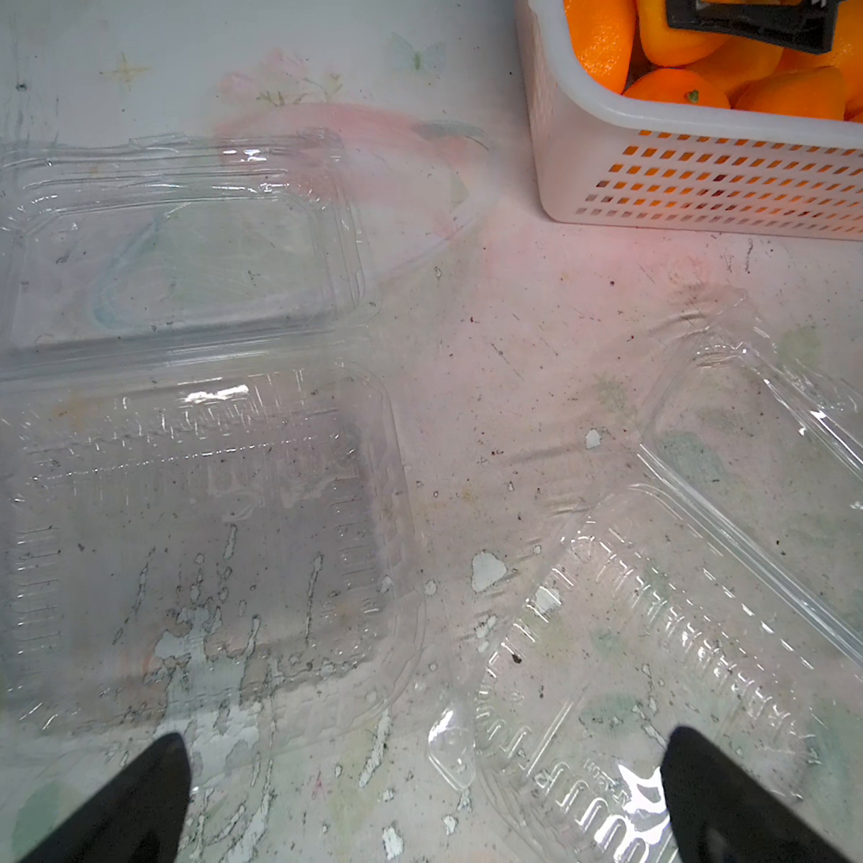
<question>Find: distance between gripper tips and the orange seen at <669, 85>. In centimeters, please.</question>
<answer>33.7 cm</answer>
<question>Find: distance between gripper tips and the white basket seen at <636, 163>. In centimeters, please.</question>
<answer>27.7 cm</answer>
<question>Find: distance between gripper tips and the container seen at <133, 528>. In centimeters, please.</question>
<answer>20.8 cm</answer>
